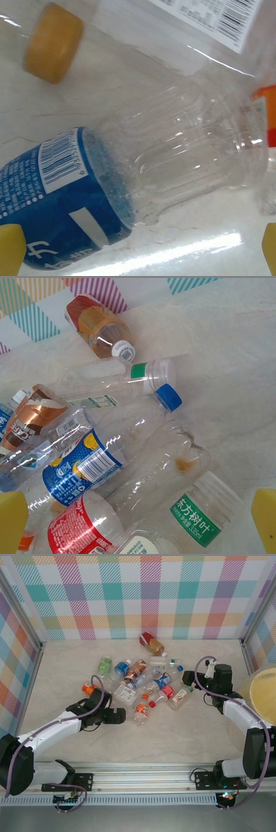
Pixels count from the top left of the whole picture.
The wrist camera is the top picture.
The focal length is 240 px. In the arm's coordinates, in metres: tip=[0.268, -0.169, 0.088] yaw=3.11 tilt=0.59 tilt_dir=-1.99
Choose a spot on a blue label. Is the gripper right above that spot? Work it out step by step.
Blue label: pixel (66, 197)
Where the gripper would land: (117, 207)
Gap right in the picture: about -0.030 m
Gap up in the picture: about 0.016 m
Picture right, in the arm's axes = (cos(yaw), sin(yaw)) = (cos(3.11), sin(3.11)) = (-1.000, 0.032)
Picture up, in the arm's axes = (-sin(yaw), cos(yaw)) = (-0.032, -1.000)
Move = gap right * picture right + gap up * picture up = -0.030 * (-1.000, 0.032) + 0.016 * (-0.032, -1.000) = (0.029, -0.017) m
Target = tip + move = (0.268, -0.169) + (0.029, -0.017) = (0.297, -0.186) m
Distance to move = sqrt(0.029^2 + (-0.017)^2) = 0.034 m
Lined up (within 0.02 m)? 0.034 >= 0.02, so no
